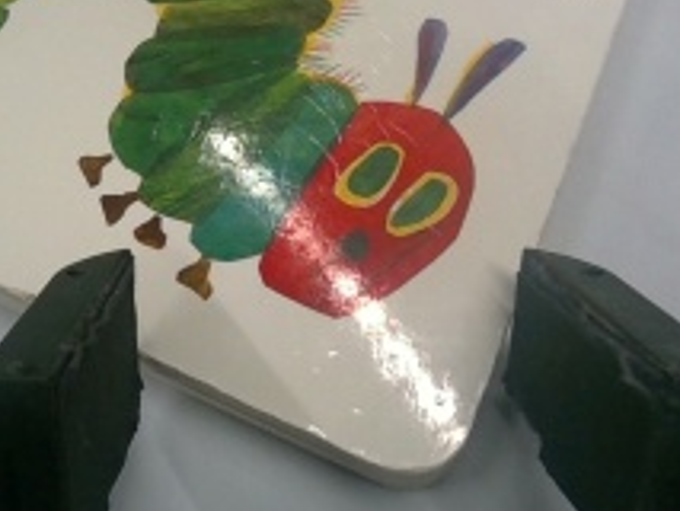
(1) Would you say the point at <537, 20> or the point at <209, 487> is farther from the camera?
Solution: point at <537, 20>
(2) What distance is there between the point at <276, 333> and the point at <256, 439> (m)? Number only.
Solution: 0.016
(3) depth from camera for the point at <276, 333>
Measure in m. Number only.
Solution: 0.096
